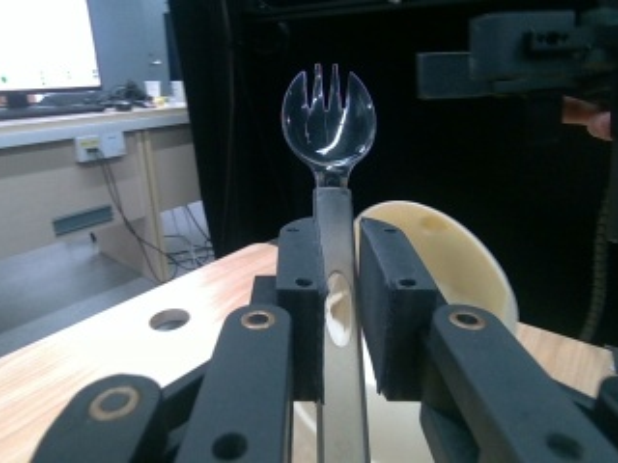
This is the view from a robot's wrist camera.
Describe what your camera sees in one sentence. Dark gripper fingers hold a long-handled utensil with a clear, pronged head over a light wooden surface, with a cream-coloured round container behind it and a desk with a bright screen in the background.
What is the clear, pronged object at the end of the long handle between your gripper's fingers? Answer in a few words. A transparent spork
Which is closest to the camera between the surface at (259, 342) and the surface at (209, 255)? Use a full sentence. The nearer to the camera, of the surface at (259, 342) and the surface at (209, 255), is the surface at (259, 342).
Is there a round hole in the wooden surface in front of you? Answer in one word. Yes
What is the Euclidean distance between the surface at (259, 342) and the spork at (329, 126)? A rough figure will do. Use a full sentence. Taking depth into account, the surface at (259, 342) and the spork at (329, 126) are 0.1 metres apart.
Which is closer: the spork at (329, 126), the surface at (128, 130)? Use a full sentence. In this photo, of the spork at (329, 126) and the surface at (128, 130), the one closer to the camera is the spork at (329, 126).
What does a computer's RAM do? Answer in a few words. Temporarily stores data in use
